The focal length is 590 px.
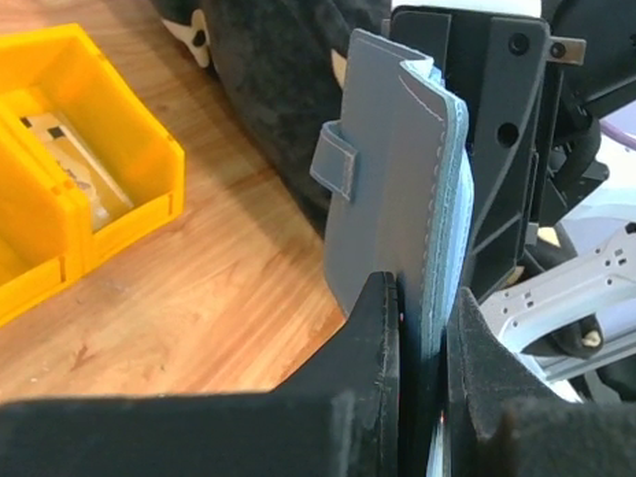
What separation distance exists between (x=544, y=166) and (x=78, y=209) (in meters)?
0.347

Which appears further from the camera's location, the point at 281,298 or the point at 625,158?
the point at 281,298

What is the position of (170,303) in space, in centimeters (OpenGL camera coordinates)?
(-12.9, -5.8, -57.2)

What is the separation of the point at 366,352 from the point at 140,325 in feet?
1.562

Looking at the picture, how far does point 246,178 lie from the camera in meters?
0.712

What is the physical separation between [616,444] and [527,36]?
0.192 metres

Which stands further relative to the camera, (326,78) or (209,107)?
(209,107)

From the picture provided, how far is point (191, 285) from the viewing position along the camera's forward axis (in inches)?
23.36

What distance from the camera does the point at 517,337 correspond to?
0.597 m

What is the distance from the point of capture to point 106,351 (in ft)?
1.682

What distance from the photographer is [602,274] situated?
20.71 inches

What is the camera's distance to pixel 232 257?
0.645 meters

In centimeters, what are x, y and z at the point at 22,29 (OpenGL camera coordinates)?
(-27.1, 19.6, -60.1)

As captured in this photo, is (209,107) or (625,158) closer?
(625,158)

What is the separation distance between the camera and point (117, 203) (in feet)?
1.875

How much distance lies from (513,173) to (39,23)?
55.6 centimetres

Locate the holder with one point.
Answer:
[395,178]

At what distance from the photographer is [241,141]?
2.414 feet

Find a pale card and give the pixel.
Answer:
(66,152)
